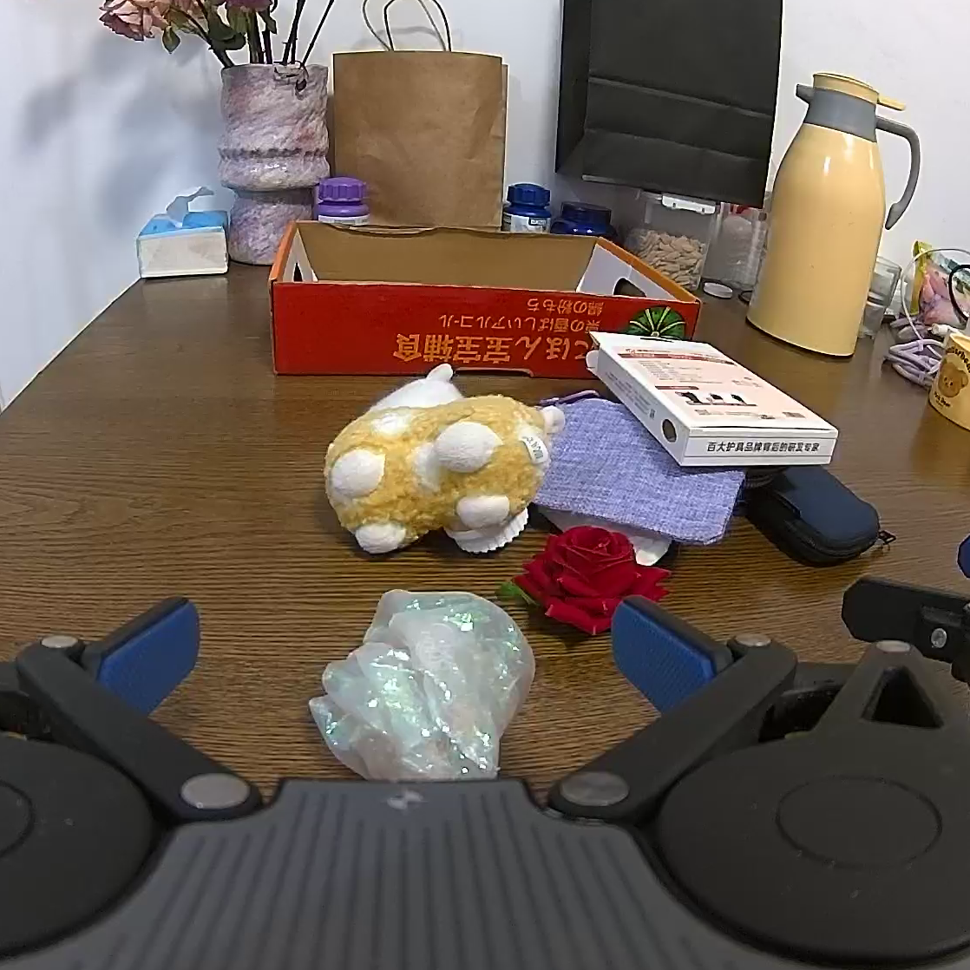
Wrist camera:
Prompt: Give a pixel on a wooden table, and its distance along the optical axis in mm. (Use "None" if it's out of view.)
Response: (65, 472), 335 mm

Prompt: Where in the image can you see an orange carton? (Use "None" if it's out of view.)
Response: (464, 324)

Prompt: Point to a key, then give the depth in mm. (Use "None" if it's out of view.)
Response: None

Prompt: Where in the image can you see a purple pouch? (Use "None" if it's out of view.)
Response: (638, 485)

